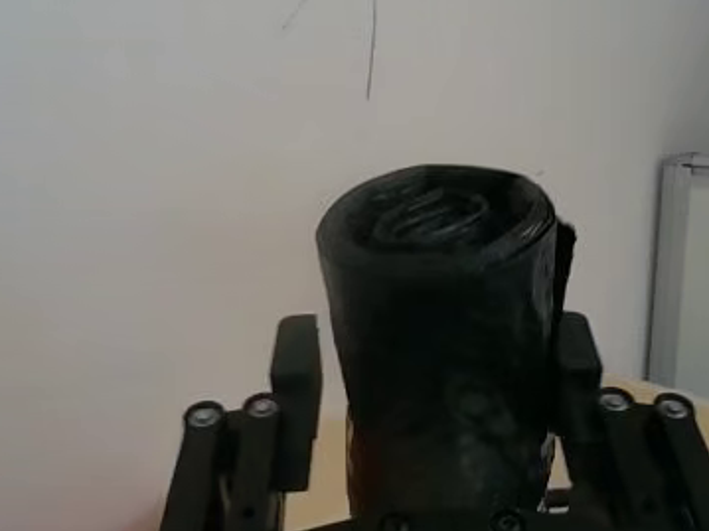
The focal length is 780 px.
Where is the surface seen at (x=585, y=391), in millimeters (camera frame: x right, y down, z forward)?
(48, 26, 158)

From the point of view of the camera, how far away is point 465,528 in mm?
124

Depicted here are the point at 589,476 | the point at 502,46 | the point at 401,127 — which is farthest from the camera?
the point at 502,46

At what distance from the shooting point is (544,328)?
0.156 meters

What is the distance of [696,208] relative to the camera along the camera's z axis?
972 mm

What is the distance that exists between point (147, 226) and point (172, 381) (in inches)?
3.80

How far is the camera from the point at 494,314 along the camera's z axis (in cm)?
15.0

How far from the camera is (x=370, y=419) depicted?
16.2cm

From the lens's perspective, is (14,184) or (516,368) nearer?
(516,368)

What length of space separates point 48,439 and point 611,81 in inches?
27.22

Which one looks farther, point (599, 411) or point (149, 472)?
point (149, 472)

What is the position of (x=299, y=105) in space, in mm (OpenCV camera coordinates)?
(-36, -106, 520)

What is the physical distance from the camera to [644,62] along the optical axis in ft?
3.003

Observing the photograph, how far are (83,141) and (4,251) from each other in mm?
69

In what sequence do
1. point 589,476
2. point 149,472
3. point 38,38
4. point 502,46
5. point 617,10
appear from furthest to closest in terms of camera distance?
point 617,10
point 502,46
point 149,472
point 38,38
point 589,476

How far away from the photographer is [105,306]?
0.437m

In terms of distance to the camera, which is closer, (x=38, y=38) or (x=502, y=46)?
(x=38, y=38)

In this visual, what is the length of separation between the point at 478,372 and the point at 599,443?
0.028 m

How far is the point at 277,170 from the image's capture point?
1.700 ft

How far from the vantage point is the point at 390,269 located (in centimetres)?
14.9

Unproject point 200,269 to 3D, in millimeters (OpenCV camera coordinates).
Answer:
(-93, 3, 483)

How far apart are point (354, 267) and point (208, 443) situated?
0.045 meters

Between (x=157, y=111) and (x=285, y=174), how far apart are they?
0.106 metres
